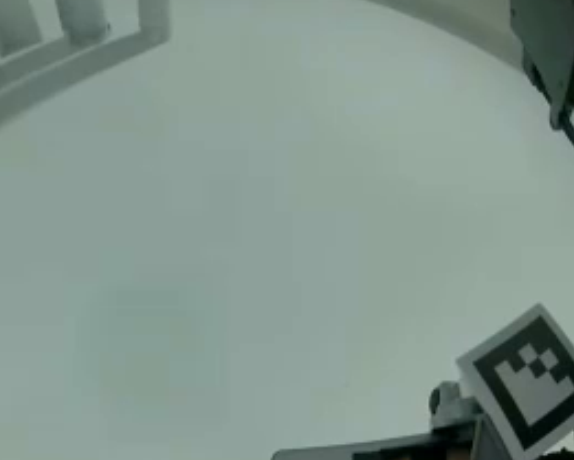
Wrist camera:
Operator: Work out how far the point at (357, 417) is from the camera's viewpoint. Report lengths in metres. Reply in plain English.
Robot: The estimated depth of the point at (357, 417) from the camera is 0.695 m.
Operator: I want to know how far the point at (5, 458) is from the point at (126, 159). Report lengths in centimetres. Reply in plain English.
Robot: The distance separating the point at (5, 458) and the point at (126, 159) is roughly 74.8 cm.
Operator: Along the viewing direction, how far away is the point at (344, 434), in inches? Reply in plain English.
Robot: The camera is separated from the point at (344, 434) by 26.4 in.
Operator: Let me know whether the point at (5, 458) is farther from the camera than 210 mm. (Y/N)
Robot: Y
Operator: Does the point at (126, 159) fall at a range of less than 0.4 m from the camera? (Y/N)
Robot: N
